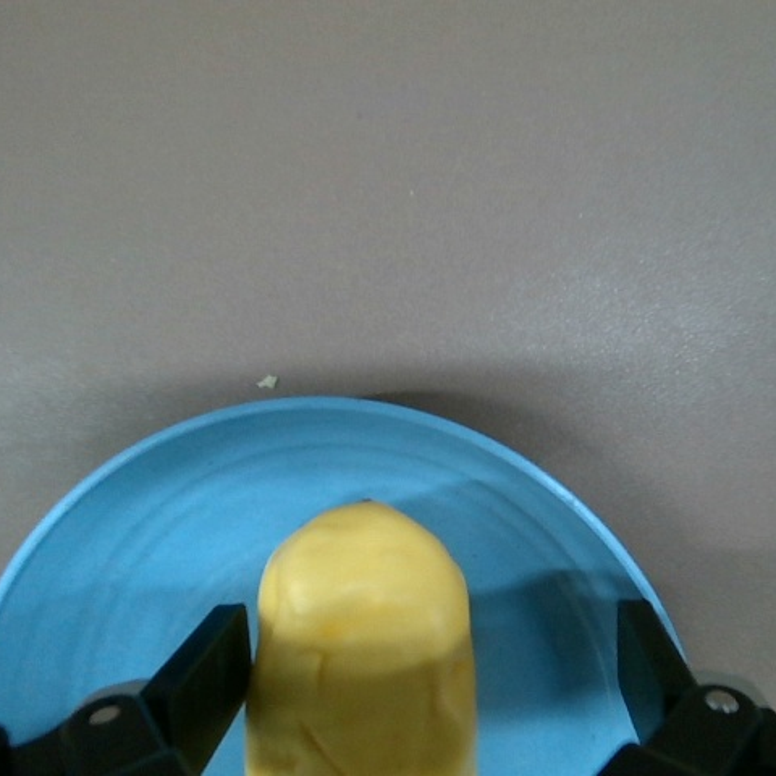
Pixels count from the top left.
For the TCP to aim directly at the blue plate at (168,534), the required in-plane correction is 7.6cm left and 1.8cm up.
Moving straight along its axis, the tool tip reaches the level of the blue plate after 1.5cm.
